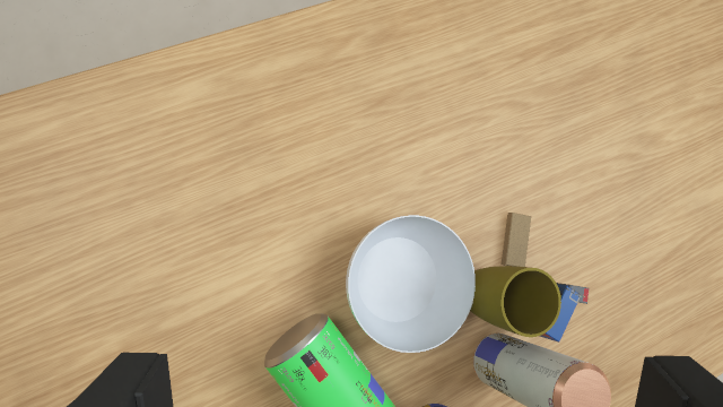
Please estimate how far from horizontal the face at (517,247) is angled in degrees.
approx. 0°

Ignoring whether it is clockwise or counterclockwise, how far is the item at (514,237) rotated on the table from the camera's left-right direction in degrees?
approx. 81°

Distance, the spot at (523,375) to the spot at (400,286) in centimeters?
approx. 13.4cm

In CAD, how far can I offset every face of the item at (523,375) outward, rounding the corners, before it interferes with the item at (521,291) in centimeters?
approx. 1.5cm

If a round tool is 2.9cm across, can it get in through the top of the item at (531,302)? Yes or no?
yes

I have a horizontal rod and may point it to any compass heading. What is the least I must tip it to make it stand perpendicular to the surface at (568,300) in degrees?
approx. 89°

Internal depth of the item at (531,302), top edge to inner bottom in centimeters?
approx. 8.2cm

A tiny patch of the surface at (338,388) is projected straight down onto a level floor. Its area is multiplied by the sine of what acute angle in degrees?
approx. 84°

